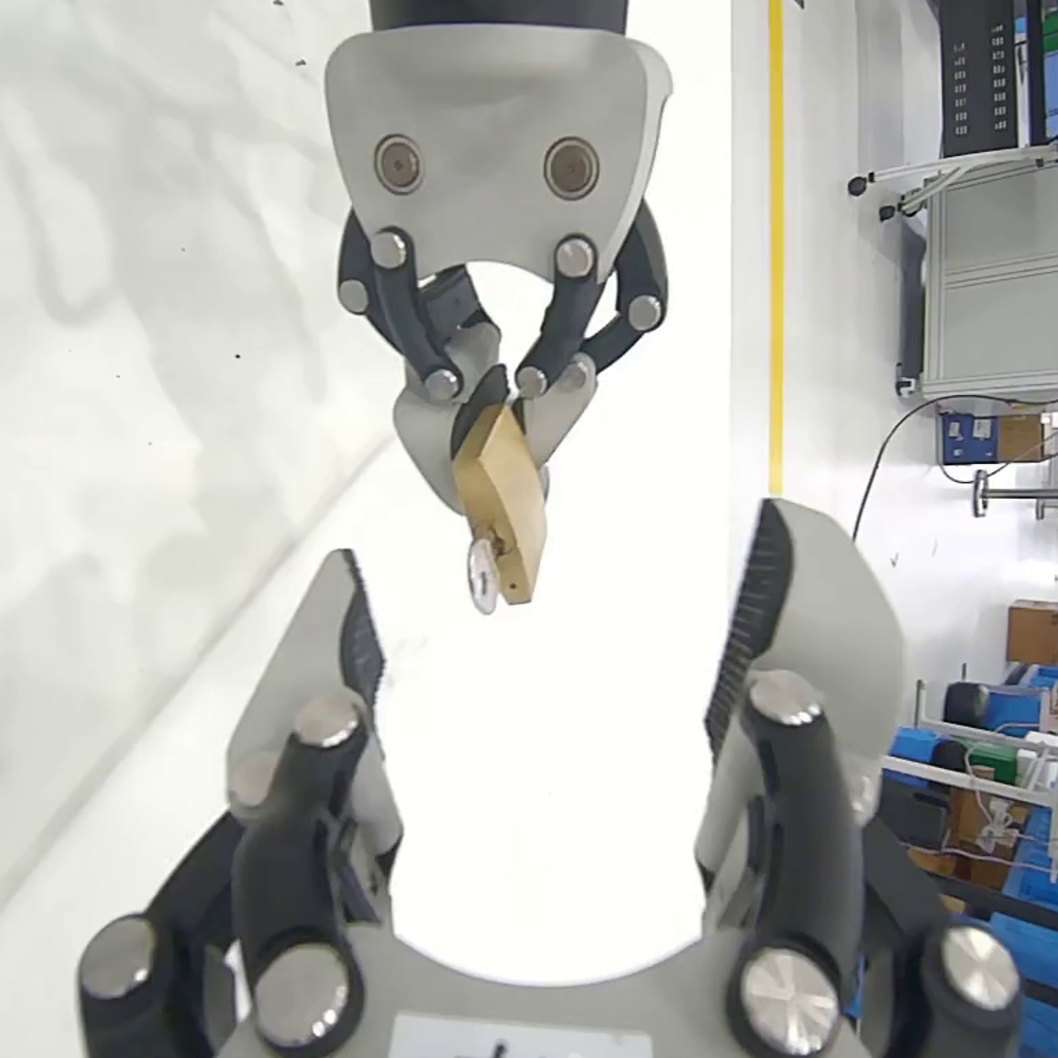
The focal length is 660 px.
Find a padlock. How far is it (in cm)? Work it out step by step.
Pixel: (503, 500)
Edges: (472, 423), (538, 570)
Apparent size = √((538 - 472)² + (570 - 423)²) = 161 px
Actual size ≈ 4.4 cm
Depth = focal length × actual size / apparent size = 660 × 4.4 / 161 = 18.0 cm
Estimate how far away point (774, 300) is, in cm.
205.3
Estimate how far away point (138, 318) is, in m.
0.231
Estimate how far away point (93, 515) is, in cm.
22.6
